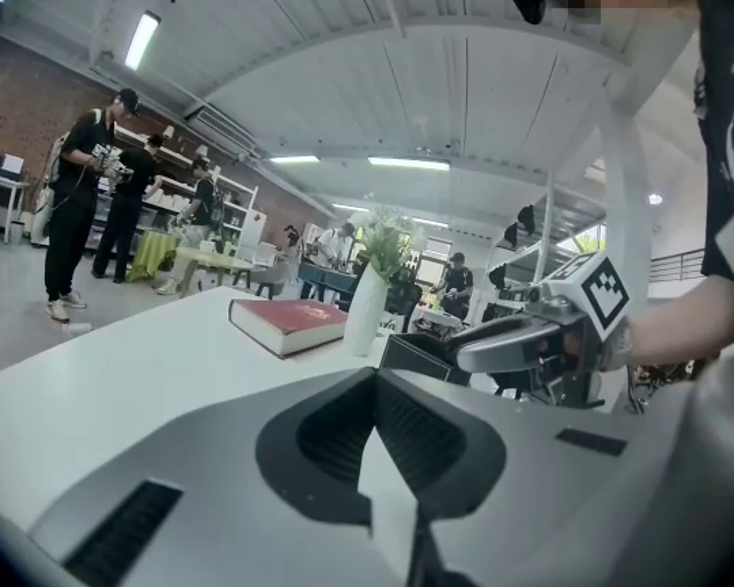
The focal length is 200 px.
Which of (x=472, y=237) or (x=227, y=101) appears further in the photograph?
(x=472, y=237)

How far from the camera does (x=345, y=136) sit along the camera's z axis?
2712 mm

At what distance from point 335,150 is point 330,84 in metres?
1.458

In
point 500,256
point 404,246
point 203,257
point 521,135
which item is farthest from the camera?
point 500,256

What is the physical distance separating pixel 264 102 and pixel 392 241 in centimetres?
350.1

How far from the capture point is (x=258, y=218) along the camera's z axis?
159.49 inches

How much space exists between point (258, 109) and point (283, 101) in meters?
0.571

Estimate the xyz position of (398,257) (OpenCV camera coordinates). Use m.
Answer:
(0.061, -0.068, 0.381)

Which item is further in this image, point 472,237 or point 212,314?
point 472,237

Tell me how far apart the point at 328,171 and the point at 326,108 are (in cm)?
195.5

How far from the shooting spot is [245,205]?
12.266 feet

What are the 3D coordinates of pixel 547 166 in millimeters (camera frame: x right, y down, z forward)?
(2376, -1615, 1840)

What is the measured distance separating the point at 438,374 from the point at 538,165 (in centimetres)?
329.8

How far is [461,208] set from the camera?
4.051 meters

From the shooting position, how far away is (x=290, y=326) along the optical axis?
0.347 m

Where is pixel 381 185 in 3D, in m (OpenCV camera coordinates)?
(0.306, -2.367, 4.115)

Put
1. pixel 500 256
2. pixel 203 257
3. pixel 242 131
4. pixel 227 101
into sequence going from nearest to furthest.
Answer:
pixel 203 257, pixel 227 101, pixel 242 131, pixel 500 256

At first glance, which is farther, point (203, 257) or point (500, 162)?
point (500, 162)

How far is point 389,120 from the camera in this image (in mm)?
2109

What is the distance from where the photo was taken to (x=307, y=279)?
268.2cm

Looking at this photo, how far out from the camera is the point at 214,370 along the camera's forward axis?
0.784 ft

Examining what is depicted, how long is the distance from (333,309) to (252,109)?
374.4 cm

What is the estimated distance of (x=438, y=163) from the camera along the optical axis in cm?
225.0
